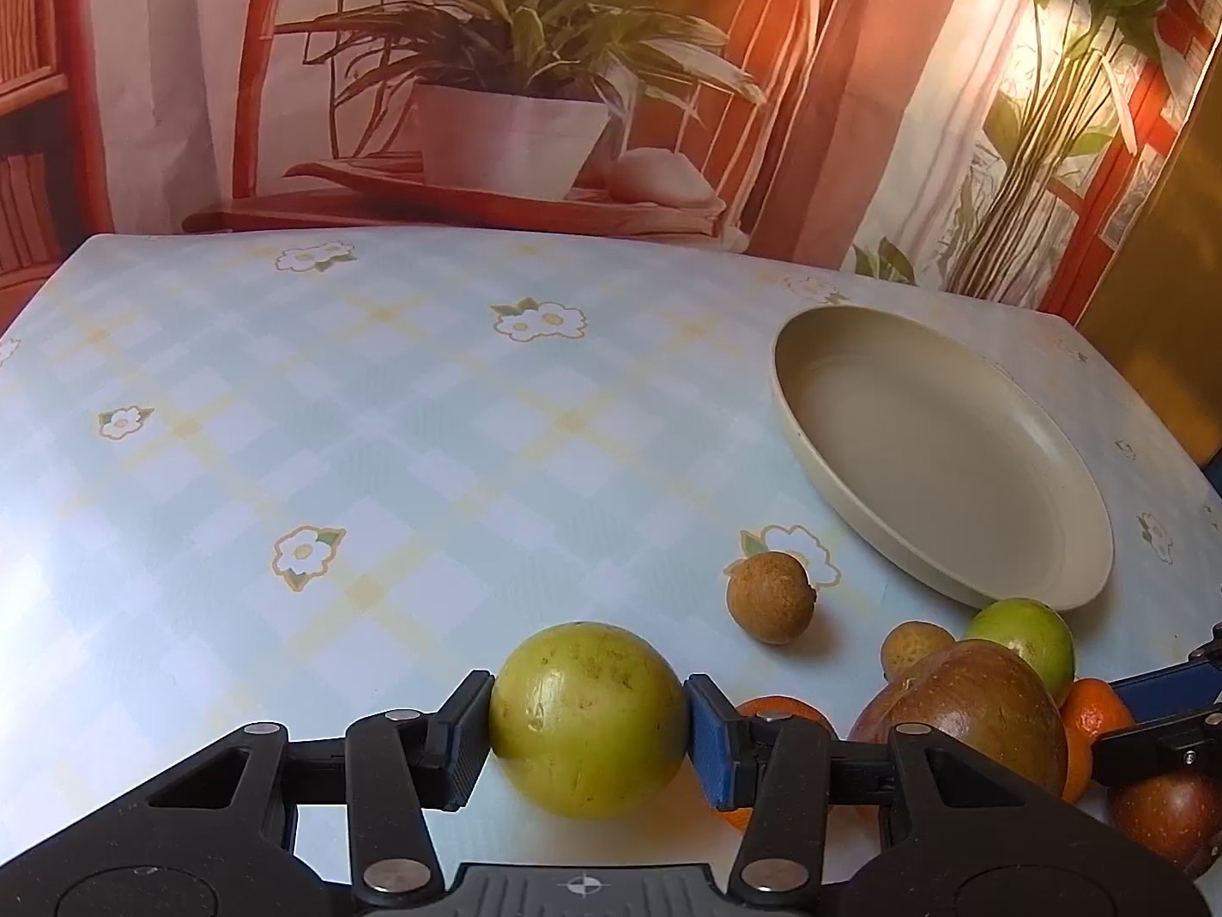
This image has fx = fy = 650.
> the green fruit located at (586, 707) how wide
4.2 cm
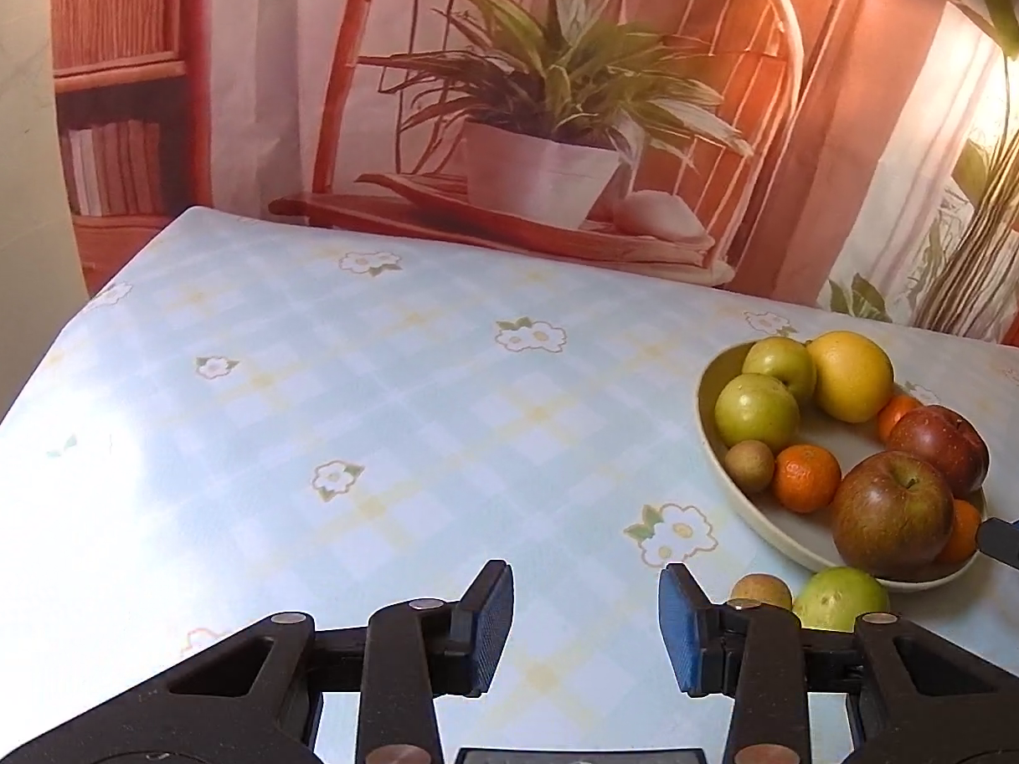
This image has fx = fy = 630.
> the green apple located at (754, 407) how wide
4.7 cm
